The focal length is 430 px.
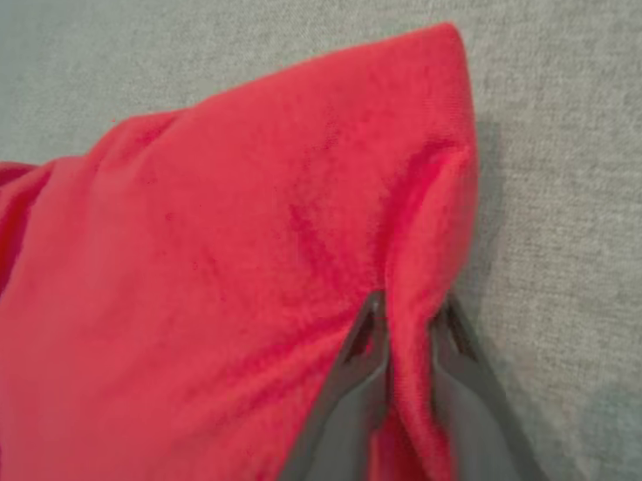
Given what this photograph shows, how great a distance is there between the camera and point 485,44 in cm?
11.7

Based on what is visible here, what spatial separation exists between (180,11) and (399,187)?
0.164 m

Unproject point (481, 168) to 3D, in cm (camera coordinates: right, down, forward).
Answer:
(4.1, -1.9, 10.7)

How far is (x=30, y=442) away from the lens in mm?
142

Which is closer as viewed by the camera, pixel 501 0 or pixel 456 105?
pixel 456 105

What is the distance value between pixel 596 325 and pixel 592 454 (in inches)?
1.05

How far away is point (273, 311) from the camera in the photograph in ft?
0.352

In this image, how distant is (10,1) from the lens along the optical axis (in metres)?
0.363

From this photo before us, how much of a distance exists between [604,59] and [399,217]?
65mm

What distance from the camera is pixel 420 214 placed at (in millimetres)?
93

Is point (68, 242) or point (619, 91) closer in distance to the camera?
point (619, 91)

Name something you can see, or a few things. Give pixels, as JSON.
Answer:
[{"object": "red garment", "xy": [203, 303]}]

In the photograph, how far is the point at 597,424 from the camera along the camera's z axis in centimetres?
7.8

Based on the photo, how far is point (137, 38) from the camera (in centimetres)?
22.2

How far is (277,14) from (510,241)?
12.7 centimetres

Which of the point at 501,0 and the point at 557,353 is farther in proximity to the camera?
the point at 501,0

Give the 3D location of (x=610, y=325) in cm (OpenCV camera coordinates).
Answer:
(6.1, 1.8, 8.2)

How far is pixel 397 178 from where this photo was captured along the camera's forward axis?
0.314 feet
